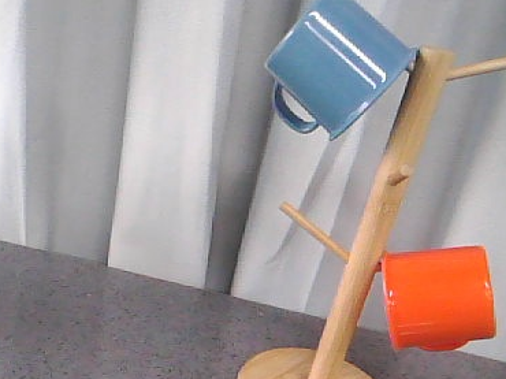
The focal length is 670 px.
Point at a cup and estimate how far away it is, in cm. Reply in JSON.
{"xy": [337, 62], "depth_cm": 40.2}
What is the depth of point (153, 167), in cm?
64.9
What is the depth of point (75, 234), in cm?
72.8
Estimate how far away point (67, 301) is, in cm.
63.1
